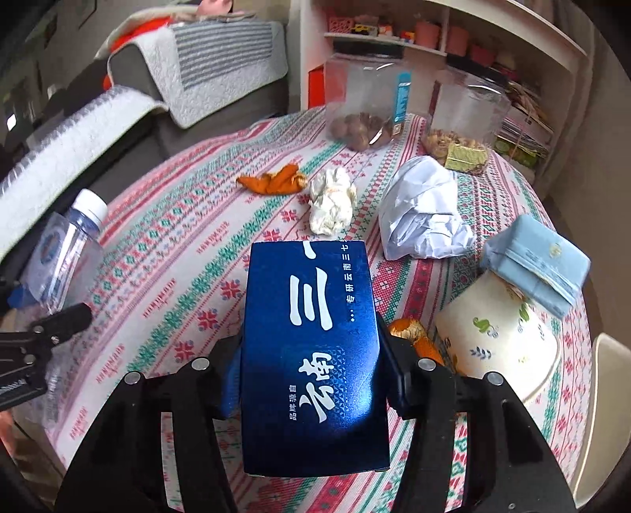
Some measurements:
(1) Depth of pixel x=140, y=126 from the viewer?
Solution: 404 millimetres from the camera.
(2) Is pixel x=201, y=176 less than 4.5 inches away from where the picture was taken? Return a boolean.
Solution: False
